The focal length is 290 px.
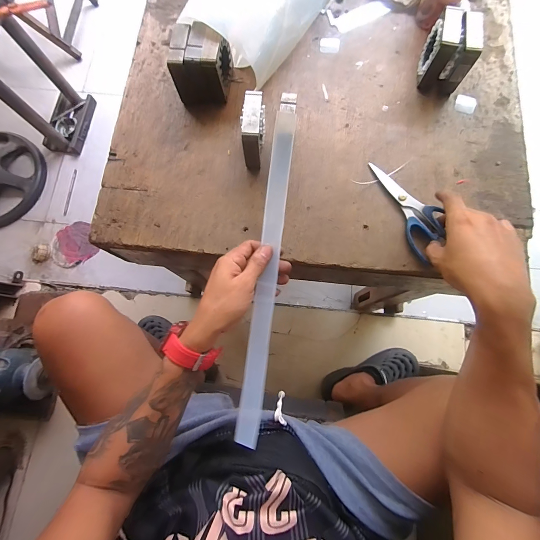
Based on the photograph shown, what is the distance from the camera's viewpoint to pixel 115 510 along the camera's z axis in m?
0.322

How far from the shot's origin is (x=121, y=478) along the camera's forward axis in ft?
1.087

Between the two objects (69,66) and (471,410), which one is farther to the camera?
(69,66)

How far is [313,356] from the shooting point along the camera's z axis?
2.784 feet

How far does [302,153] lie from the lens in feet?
1.469

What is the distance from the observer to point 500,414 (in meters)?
0.277

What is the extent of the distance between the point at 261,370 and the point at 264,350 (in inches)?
1.13

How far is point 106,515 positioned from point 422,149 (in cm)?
62.5

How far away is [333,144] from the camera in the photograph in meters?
0.450

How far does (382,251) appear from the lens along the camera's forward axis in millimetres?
408

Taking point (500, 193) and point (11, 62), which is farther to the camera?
point (11, 62)

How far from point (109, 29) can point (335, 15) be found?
141.5 cm

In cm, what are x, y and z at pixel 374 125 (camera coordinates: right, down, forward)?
(16.7, -23.1, 45.5)

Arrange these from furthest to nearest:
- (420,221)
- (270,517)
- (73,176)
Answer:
(73,176)
(420,221)
(270,517)

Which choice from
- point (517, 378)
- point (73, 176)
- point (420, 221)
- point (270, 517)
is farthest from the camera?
point (73, 176)

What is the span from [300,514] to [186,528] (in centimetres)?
13.1

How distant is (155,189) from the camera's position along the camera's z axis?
443 millimetres

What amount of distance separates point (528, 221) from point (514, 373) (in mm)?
261

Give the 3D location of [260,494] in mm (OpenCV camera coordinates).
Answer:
(-12, 279, 359)

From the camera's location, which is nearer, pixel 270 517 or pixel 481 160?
pixel 270 517

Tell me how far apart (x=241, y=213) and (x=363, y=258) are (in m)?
0.190

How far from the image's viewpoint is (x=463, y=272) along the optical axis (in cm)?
29.9

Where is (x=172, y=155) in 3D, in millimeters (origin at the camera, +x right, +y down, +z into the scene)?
(-154, -182, 453)
